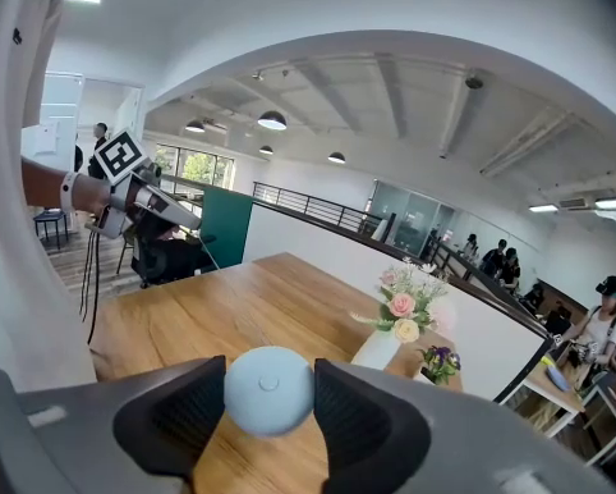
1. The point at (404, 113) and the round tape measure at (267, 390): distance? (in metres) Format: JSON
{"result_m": 5.42}
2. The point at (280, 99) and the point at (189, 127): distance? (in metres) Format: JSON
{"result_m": 2.43}
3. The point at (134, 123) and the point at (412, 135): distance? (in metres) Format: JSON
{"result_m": 6.16}
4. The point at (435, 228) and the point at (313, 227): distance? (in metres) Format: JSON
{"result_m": 5.56}
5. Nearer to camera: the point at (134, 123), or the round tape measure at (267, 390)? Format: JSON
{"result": "round tape measure at (267, 390)"}
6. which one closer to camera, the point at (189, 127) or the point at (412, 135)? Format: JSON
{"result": "point at (189, 127)"}
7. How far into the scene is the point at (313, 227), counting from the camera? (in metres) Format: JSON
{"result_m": 1.05}
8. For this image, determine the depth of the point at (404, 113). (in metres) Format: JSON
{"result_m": 3.90}
